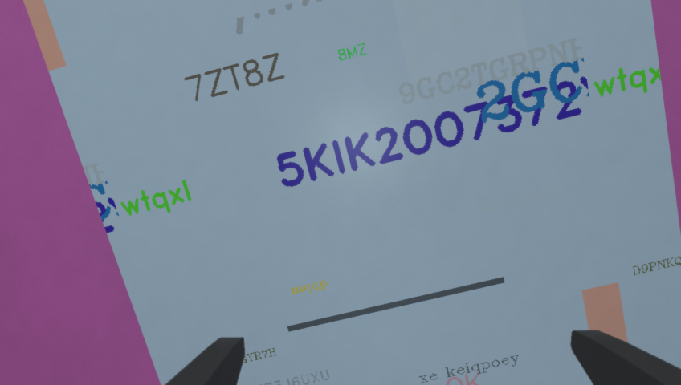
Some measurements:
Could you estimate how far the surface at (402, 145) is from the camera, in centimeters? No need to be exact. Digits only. 16
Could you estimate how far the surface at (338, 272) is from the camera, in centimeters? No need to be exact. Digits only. 17
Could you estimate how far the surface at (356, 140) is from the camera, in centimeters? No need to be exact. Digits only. 16
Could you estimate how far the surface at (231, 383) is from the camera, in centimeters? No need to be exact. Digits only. 10
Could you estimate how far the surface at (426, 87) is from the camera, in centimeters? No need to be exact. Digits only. 16
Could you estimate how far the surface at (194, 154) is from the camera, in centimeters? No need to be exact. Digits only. 16
